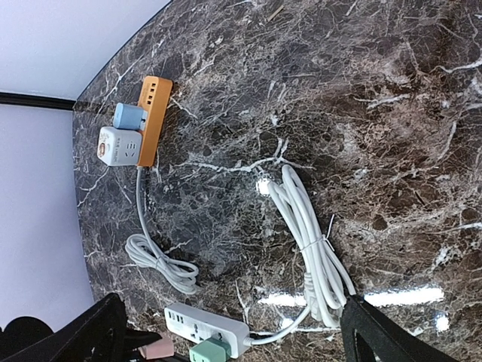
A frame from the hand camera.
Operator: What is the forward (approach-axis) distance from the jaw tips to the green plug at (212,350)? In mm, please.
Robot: 110 millimeters
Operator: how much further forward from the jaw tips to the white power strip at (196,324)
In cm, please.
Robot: 16.2 centimeters
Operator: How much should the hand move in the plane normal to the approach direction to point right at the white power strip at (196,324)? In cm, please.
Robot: left by 5.8 centimeters; down by 26.3 centimeters
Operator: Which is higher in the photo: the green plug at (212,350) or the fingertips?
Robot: the fingertips
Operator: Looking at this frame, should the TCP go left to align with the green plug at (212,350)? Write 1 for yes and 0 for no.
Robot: 1
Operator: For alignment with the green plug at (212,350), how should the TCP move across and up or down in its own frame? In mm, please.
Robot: left by 31 millimeters; down by 249 millimeters
